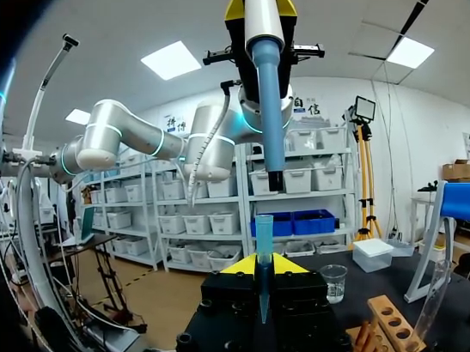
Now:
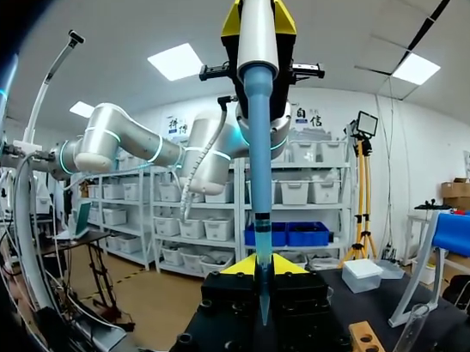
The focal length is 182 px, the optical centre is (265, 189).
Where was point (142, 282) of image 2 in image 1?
[151, 283]
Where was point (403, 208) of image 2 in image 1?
[406, 191]
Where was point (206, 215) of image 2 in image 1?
[211, 209]
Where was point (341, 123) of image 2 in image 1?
[339, 109]
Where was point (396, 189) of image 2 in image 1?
[398, 172]
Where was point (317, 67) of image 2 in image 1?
[317, 47]
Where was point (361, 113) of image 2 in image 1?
[358, 98]
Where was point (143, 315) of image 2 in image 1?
[154, 316]
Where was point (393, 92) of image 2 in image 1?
[389, 77]
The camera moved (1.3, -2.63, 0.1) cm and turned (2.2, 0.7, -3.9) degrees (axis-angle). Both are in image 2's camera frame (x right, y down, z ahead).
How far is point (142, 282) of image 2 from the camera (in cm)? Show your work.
Same point in image 1: (151, 283)
Lens distortion: too large to triangulate
Depth by eye ~ 156.4 cm
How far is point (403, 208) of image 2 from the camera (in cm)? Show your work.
Same point in image 1: (406, 191)
Lens distortion: too large to triangulate
Depth by eye ~ 216.7 cm
